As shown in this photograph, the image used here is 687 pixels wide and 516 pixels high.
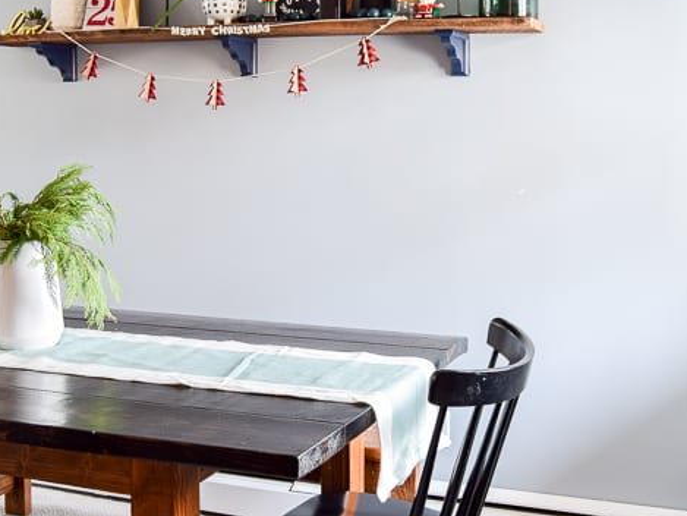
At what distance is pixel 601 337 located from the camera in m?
3.09

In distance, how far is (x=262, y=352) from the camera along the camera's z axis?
2.35 m

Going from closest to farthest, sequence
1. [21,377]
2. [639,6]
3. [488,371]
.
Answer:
[488,371] < [21,377] < [639,6]

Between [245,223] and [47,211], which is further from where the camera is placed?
[245,223]

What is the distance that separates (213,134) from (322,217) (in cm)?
44

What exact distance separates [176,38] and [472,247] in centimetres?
108

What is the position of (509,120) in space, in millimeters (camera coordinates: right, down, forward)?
(456, -377, 3134)

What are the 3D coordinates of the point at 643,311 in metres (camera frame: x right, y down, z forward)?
(0.81, 0.14, 3.05)

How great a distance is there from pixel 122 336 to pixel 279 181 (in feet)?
3.43

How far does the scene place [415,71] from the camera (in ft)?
10.5

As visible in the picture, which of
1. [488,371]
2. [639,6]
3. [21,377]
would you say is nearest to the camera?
[488,371]

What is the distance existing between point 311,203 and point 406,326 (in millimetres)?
466

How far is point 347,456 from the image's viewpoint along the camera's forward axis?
2434mm

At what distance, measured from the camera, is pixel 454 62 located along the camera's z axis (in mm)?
3121

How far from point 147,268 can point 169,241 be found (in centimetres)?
12

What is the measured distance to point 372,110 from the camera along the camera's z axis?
129 inches

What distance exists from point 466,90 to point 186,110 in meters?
0.89

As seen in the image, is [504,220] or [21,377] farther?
[504,220]

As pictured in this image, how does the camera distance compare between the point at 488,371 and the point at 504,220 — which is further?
the point at 504,220

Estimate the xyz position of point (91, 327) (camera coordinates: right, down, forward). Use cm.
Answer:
(-59, 16, 261)

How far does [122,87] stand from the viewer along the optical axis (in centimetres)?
358

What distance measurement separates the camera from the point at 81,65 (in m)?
3.65

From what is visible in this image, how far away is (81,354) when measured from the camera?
90.7 inches
